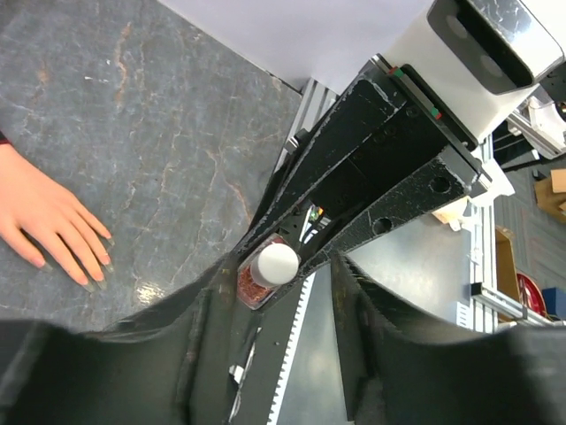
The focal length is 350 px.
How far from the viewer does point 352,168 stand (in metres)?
0.188

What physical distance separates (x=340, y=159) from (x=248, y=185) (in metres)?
0.437

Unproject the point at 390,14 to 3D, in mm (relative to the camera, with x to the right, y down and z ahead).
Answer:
(181, -351, 607)

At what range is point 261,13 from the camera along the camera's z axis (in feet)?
2.177

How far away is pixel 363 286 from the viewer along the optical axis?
0.102m

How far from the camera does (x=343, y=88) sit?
2.501ft

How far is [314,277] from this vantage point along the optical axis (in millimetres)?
582

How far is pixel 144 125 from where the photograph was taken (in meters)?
0.538

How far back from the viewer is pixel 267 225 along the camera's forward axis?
174 mm

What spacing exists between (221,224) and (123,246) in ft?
0.469

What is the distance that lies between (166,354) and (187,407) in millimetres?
22

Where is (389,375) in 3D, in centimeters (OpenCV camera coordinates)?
(1.8, 2.9, 6.1)

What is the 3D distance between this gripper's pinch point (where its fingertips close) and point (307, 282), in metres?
0.433

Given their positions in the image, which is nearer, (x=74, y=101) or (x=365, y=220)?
(x=365, y=220)

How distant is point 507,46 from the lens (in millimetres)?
103

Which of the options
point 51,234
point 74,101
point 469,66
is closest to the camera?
point 469,66

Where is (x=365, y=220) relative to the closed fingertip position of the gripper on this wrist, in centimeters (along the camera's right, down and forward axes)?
(3.9, -1.6, 1.6)

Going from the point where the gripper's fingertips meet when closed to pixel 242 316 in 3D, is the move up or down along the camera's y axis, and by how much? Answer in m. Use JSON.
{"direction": "down", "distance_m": 0.130}

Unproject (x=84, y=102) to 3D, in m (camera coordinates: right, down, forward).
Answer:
(-0.300, -0.164, 0.506)

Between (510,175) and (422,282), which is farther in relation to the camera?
(510,175)

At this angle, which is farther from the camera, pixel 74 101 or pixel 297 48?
pixel 297 48

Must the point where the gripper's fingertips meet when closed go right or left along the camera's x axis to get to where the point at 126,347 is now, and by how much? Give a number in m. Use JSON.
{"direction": "left", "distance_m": 0.021}

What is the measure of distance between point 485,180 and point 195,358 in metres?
0.142

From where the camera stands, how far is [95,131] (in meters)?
0.498

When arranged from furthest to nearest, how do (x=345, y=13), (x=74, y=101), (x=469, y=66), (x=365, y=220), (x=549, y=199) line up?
1. (x=549, y=199)
2. (x=345, y=13)
3. (x=74, y=101)
4. (x=365, y=220)
5. (x=469, y=66)

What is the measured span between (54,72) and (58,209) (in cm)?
22.9

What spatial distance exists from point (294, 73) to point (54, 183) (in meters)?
0.525
